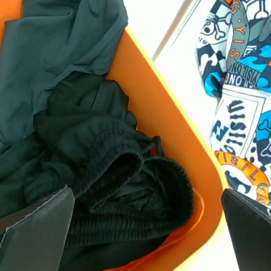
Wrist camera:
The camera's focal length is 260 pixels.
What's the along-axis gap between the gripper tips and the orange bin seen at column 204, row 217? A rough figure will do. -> about 6 centimetres
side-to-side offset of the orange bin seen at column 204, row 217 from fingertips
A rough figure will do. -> right by 6 centimetres
